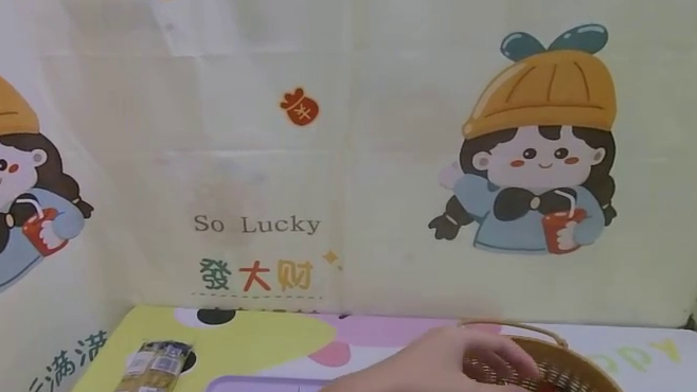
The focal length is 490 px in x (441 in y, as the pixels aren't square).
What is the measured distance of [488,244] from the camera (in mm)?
808

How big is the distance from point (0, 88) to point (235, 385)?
561 millimetres

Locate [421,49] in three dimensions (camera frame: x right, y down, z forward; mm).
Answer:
(99, -222, 710)

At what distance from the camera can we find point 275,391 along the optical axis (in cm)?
65.5

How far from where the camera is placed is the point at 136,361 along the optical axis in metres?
0.70

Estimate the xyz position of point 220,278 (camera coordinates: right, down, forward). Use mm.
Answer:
(-226, 161, 838)

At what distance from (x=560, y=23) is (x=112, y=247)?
77.3 cm

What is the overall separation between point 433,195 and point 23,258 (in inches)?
25.14

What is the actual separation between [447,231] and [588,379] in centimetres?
31.3

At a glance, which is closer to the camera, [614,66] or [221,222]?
[614,66]

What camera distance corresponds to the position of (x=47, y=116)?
0.72 m

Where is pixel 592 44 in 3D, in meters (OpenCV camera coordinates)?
(0.314, -0.214, 0.677)

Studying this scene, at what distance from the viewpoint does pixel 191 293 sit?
85.3 cm

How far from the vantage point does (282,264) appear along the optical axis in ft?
2.75

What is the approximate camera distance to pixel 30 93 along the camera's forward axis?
705 millimetres

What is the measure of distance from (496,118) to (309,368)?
490mm

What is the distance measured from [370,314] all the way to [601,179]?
1.423ft

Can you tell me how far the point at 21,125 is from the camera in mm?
692

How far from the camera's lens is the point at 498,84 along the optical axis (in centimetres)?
71.3
